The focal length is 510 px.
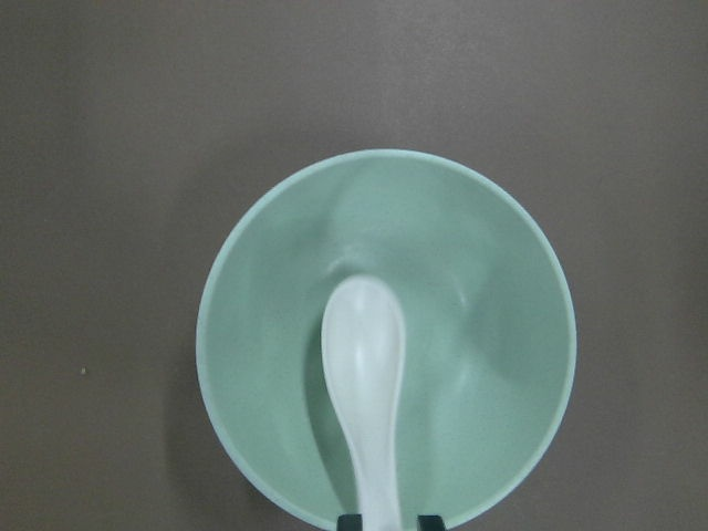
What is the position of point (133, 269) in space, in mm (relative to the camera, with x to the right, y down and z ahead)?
(-96, 0, 223)

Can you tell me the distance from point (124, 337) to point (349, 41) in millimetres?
169

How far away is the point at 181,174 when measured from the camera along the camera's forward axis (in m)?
0.228

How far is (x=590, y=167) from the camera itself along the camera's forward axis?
0.257m

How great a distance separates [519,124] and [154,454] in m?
0.226

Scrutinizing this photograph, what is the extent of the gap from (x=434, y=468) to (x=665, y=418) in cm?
13.0

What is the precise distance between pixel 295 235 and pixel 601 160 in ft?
0.530

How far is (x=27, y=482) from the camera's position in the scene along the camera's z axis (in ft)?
0.690

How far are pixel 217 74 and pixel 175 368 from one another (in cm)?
13.3

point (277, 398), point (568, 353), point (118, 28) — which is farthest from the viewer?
point (118, 28)

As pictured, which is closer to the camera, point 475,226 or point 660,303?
point 475,226

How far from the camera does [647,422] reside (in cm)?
25.1

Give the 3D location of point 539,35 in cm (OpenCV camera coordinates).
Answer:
(9.3, -11.7, 25.8)

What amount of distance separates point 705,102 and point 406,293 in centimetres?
19.5

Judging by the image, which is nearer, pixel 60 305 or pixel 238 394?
pixel 238 394

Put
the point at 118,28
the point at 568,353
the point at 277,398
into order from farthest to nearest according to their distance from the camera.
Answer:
the point at 118,28 > the point at 277,398 > the point at 568,353

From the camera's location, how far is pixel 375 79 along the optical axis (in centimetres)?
24.4

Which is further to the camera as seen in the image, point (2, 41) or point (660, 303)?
point (660, 303)

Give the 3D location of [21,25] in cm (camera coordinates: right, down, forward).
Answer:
(-14.6, -10.6, 22.4)

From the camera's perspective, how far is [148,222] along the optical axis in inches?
8.86

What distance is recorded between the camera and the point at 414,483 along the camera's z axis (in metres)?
0.205

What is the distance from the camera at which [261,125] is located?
0.235 metres

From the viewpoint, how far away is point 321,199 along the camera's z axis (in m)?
0.196
